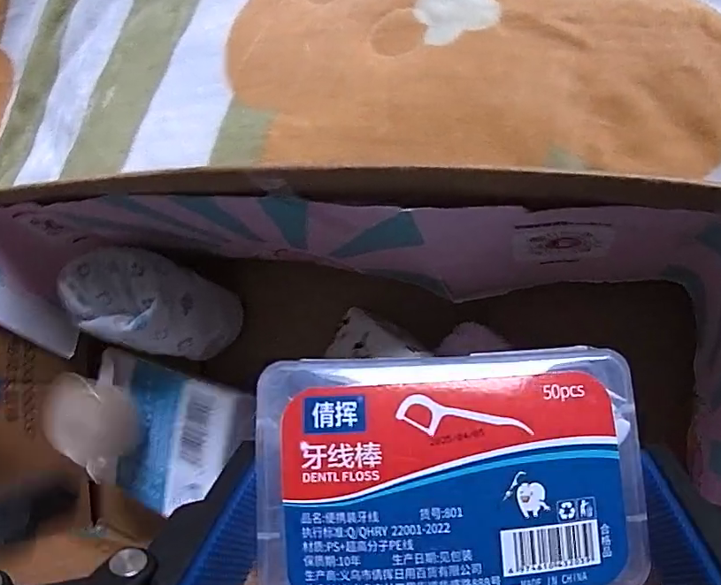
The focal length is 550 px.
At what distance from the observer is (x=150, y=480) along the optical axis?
229 millimetres

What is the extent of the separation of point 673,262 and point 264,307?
0.548 ft

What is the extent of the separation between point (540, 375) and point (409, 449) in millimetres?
30

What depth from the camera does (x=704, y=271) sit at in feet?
0.495

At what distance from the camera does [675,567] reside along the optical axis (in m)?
0.074

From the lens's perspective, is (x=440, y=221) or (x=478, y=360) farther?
(x=440, y=221)

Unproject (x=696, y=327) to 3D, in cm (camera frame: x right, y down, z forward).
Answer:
(12.5, 1.3, 17.5)

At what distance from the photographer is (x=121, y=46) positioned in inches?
12.57

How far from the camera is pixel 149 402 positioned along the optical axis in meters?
0.237

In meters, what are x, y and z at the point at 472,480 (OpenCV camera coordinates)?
(0.020, 0.035, 0.094)

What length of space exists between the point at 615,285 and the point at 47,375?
0.279 m

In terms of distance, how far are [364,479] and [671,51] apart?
0.214 meters

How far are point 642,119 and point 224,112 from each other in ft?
0.674

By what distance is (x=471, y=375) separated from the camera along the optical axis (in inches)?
4.10

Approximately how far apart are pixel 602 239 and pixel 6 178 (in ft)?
1.360

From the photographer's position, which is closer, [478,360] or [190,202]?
[478,360]

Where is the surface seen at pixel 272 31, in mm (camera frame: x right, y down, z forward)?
(-54, -144, 275)

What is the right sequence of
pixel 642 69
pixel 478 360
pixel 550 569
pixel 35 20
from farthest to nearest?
pixel 35 20 → pixel 642 69 → pixel 478 360 → pixel 550 569

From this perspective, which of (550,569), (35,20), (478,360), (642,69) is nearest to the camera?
(550,569)

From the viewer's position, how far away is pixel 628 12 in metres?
0.203

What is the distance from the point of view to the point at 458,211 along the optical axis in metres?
0.134

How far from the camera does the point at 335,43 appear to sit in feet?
0.845

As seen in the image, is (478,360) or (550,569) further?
(478,360)
